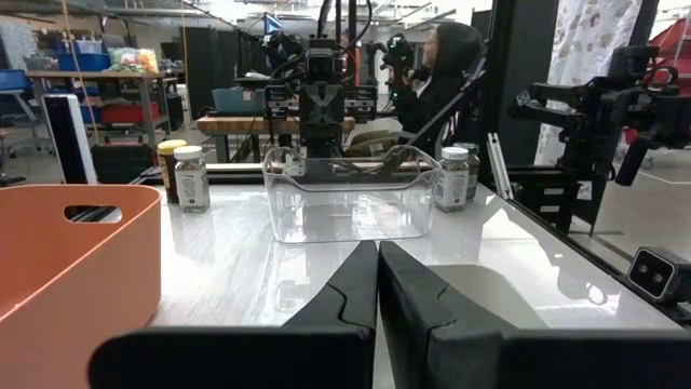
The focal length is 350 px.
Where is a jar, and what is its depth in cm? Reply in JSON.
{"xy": [190, 168], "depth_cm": 57.7}
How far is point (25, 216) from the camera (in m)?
0.358
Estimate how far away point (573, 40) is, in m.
2.419
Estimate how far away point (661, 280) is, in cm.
37.3
